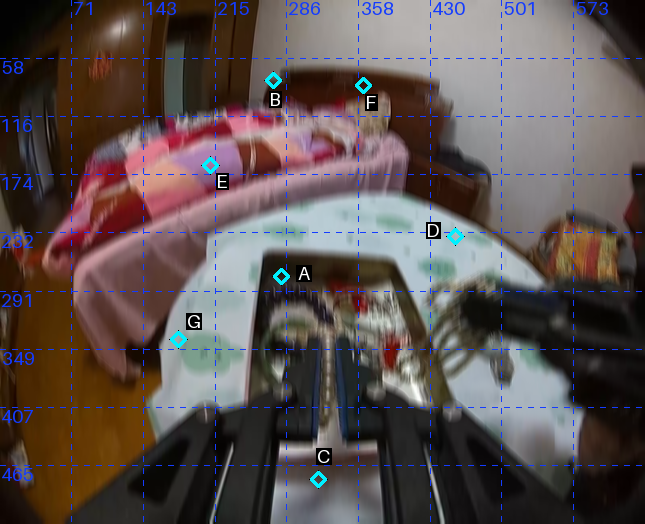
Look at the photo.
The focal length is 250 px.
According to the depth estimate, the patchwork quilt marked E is 70.9 centimeters from the camera.
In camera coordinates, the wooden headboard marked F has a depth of 156.7 centimeters.
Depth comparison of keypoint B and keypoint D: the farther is keypoint B.
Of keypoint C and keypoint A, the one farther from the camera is keypoint A.
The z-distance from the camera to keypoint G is 21.9 centimeters.
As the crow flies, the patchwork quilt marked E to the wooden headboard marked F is 163.6 centimeters.
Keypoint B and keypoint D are 312.5 centimeters apart.
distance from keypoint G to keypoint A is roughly 13.4 centimeters
